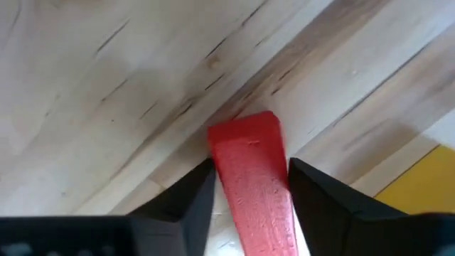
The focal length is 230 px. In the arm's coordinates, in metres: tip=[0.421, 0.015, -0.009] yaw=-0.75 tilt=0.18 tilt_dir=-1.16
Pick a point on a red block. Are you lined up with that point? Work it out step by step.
Red block: at (248, 163)
Going straight down, the gripper lands at: (254, 168)
Gap right in the picture ≈ -0.007 m
Gap up in the picture ≈ 0.012 m
Picture right, in the arm's axes = (cos(yaw), sin(yaw)) = (cos(-0.75), sin(-0.75)) = (0.732, -0.682)
Picture up, in the arm's axes = (-sin(yaw), cos(yaw)) = (0.682, 0.732)
Move = gap right × picture right + gap up × picture up = -0.007 × (0.732, -0.682) + 0.012 × (0.682, 0.732) = (0.003, 0.014) m
New position = tip + move = (0.421, 0.015) + (0.003, 0.014) = (0.424, 0.029) m
Distance to move = √(0.003² + 0.014²) = 0.014 m
Lined up (within 0.02 m)? 0.014 < 0.02, so yes
